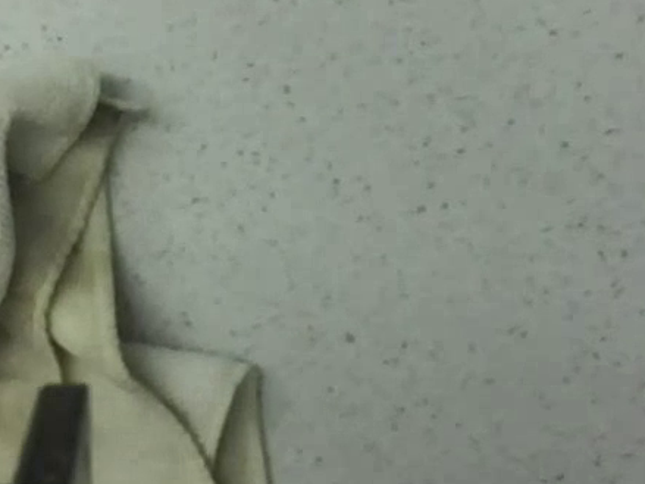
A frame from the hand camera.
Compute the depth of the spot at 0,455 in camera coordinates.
31.8 centimeters

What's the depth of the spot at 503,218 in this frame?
31.7 centimeters

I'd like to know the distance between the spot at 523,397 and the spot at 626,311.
3.8 centimeters

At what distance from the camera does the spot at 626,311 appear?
32.4 centimeters

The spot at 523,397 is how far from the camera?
33.1 centimeters

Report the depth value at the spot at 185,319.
32.4 centimeters

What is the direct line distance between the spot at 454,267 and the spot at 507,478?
6.9 centimeters

